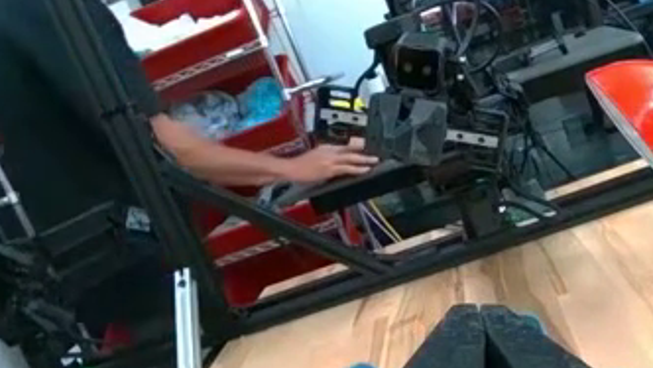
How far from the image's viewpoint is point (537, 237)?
2.413 feet

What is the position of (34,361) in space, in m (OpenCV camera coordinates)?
(-0.384, 0.238, 0.900)

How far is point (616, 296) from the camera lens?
1.708 feet

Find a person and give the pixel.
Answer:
[79, 101]

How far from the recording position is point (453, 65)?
1.998ft

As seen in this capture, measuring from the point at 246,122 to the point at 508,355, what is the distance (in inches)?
100.99

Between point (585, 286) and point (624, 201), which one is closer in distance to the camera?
point (585, 286)

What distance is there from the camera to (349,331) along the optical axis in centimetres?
69.8

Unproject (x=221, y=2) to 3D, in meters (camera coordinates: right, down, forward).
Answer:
(-0.399, -0.710, 2.653)

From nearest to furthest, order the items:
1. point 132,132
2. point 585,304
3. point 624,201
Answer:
point 585,304
point 624,201
point 132,132

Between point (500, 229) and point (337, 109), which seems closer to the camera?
point (337, 109)

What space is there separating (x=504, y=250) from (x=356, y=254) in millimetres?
181

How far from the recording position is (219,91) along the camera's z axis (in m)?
2.737

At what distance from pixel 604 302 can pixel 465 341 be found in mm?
494

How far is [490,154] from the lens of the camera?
1.960ft

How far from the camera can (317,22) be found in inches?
118.05

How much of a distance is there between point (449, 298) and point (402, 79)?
236 mm

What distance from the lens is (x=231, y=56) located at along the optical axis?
2.613 meters
